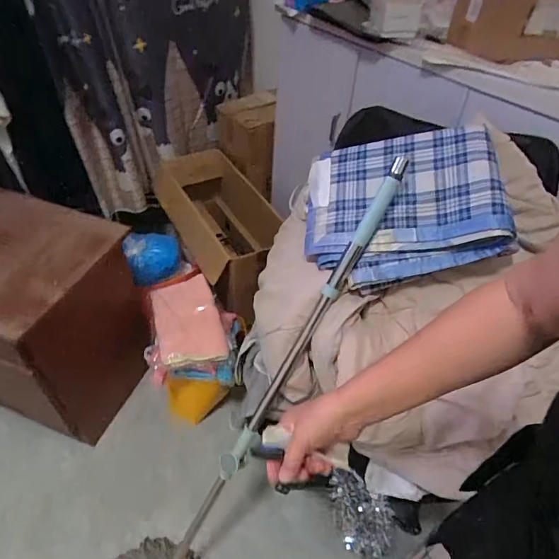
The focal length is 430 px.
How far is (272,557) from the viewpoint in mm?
1104

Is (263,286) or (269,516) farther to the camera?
(269,516)

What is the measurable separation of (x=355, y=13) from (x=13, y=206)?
1007 mm

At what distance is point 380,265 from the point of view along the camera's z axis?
837 millimetres

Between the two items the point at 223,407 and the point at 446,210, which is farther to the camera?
the point at 223,407

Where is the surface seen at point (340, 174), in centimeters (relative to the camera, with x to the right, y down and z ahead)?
(12.9, -22.1, 91.2)

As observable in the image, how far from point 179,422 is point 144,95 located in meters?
1.089

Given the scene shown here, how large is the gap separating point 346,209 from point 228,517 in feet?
2.860

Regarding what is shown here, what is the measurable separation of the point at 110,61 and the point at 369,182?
3.184 ft

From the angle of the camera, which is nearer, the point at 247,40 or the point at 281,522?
the point at 281,522

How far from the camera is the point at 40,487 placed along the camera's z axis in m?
1.172

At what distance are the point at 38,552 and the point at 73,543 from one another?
3.10 inches

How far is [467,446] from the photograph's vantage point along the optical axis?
0.843m

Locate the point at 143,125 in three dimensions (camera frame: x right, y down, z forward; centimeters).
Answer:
(-48.5, -54.8, 154.2)

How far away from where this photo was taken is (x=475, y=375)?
46.7 centimetres

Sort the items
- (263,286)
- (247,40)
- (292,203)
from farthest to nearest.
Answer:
(247,40)
(292,203)
(263,286)

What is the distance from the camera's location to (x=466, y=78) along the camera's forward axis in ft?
3.168

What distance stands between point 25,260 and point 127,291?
38.4 cm

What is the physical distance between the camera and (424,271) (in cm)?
82.1

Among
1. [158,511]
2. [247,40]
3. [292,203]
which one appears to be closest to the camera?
[292,203]

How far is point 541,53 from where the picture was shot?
0.990 m

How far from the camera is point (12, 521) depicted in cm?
111.1

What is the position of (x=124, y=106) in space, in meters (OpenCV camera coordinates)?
(-0.523, -0.586, 1.467)
